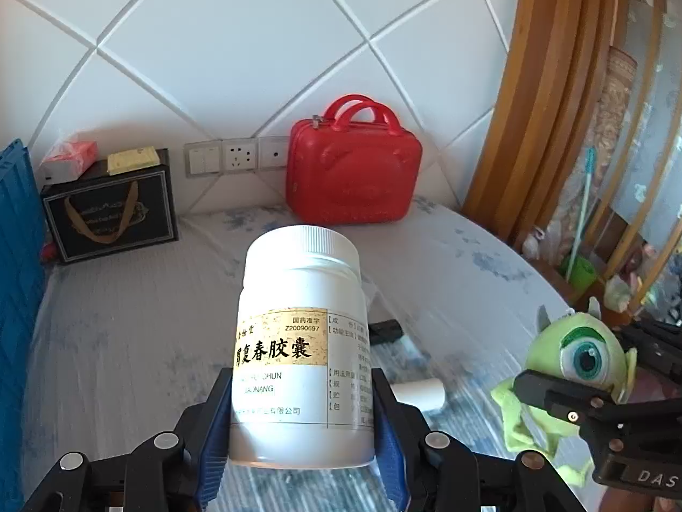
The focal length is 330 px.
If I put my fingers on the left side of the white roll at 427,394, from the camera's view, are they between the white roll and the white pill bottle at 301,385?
Yes.
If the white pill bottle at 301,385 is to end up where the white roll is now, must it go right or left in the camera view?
Right.
